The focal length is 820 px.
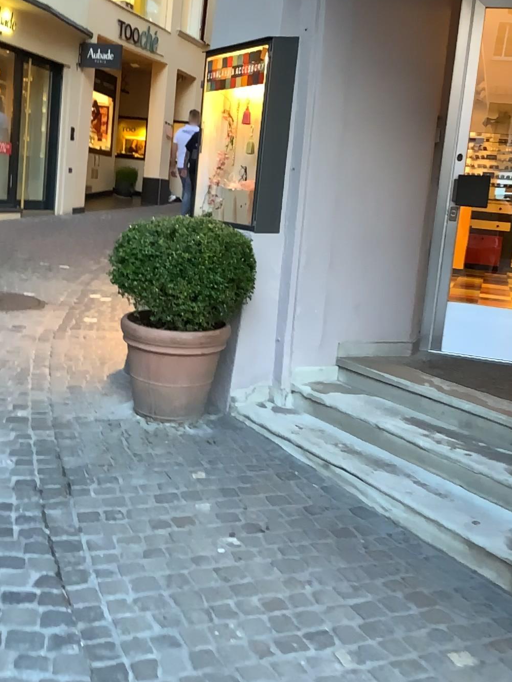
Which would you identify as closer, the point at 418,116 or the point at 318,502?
the point at 318,502

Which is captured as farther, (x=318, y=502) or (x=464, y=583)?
(x=318, y=502)

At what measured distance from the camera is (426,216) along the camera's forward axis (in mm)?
4673

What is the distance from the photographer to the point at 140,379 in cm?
407

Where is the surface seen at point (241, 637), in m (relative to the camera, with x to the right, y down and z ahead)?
(-0.04, 0.82, 2.36)

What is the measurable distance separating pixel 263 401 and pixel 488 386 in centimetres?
111

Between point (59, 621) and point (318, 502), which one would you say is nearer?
point (59, 621)

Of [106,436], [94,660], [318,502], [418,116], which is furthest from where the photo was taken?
[418,116]

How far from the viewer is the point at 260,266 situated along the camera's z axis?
4216 millimetres

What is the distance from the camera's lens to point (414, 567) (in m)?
2.87

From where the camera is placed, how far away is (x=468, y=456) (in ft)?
11.1

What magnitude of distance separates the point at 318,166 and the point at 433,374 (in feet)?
4.00

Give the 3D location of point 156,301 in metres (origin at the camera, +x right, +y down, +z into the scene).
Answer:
(-0.47, -0.19, 3.89)

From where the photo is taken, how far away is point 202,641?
7.60ft

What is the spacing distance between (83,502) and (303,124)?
2.12 metres

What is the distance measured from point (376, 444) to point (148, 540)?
1231 millimetres

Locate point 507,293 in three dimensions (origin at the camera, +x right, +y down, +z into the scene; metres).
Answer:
(1.48, -0.28, 4.89)

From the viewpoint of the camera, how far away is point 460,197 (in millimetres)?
4791

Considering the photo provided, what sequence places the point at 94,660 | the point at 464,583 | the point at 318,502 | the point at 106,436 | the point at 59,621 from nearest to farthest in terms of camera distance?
the point at 94,660 < the point at 59,621 < the point at 464,583 < the point at 318,502 < the point at 106,436

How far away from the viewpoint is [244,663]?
224cm

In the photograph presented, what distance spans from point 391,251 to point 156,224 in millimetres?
1359

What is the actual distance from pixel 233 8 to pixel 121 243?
149 cm

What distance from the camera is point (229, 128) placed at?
4.43 metres
